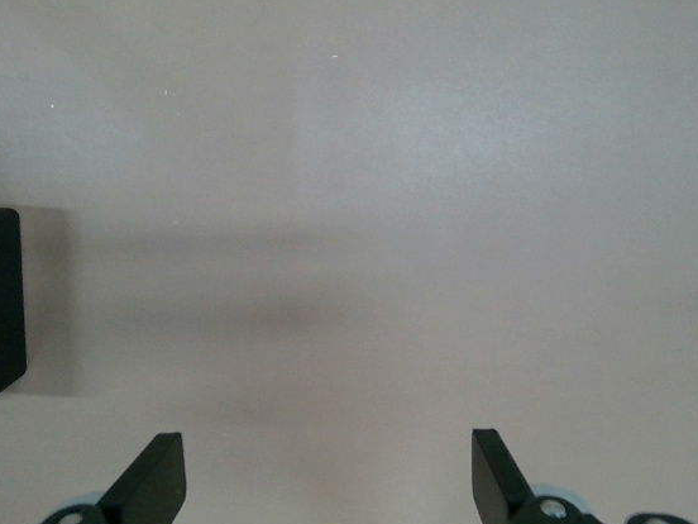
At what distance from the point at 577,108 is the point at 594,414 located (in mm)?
399

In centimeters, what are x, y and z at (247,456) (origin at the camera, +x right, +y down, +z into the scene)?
(-14.0, 26.8, 67.8)

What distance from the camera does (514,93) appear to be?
0.58 metres

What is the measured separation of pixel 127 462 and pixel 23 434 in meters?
0.15

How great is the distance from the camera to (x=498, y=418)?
2.139ft

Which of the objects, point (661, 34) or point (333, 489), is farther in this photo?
point (333, 489)

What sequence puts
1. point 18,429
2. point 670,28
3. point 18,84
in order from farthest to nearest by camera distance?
point 18,429
point 18,84
point 670,28

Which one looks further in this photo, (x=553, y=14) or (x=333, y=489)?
(x=333, y=489)

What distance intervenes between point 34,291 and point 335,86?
0.47 metres

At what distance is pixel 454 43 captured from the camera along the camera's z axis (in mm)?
572

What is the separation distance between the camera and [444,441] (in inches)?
26.03

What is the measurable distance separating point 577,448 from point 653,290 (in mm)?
235

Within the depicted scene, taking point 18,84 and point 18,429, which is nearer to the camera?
point 18,84

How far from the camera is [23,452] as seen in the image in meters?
0.69

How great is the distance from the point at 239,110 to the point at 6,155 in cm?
30.1

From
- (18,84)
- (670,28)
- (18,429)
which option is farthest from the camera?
(18,429)

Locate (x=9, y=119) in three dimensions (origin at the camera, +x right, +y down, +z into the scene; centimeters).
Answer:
(-42.0, -17.6, 61.1)

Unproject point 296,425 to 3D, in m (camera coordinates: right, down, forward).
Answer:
(-0.071, 0.223, 0.667)

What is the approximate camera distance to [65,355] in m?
0.66

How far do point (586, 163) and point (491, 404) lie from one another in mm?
332

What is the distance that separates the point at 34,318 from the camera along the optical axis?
65.4 cm

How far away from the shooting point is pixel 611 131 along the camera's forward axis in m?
0.58

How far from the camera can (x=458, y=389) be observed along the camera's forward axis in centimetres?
64.7
